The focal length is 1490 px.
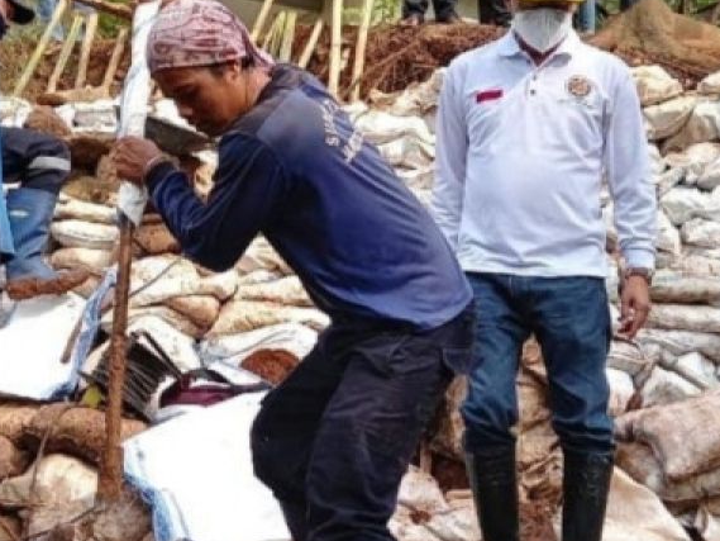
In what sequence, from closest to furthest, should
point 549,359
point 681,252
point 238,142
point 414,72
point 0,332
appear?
point 238,142, point 549,359, point 0,332, point 681,252, point 414,72

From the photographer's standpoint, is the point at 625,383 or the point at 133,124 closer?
the point at 133,124

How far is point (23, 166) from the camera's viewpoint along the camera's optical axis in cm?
617

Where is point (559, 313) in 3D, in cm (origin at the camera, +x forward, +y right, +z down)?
(393, 52, 11)

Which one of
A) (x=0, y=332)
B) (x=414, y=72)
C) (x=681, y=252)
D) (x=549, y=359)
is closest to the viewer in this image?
(x=549, y=359)

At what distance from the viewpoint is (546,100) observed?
4103 millimetres

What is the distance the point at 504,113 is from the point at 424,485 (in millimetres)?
1243

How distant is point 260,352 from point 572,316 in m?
1.71

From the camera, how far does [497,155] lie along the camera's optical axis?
4.08 meters

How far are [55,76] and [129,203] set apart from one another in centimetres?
587

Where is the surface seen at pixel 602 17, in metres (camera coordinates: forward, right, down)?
(13.94, 2.22, -2.32)

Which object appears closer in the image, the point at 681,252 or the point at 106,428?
the point at 106,428

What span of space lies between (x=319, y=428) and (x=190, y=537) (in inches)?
36.6

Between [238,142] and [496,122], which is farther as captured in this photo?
[496,122]

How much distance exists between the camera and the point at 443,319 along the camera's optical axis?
314 cm

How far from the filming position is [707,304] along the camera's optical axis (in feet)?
21.0

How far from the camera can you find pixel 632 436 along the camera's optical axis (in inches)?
206

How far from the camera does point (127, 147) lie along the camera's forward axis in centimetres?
339

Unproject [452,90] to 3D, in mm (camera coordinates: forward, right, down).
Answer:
(4243, 258, -506)

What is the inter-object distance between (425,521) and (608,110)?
131cm

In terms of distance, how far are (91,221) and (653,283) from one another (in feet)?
8.15

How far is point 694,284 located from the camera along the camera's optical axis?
638cm

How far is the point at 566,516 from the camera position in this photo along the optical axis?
392 cm
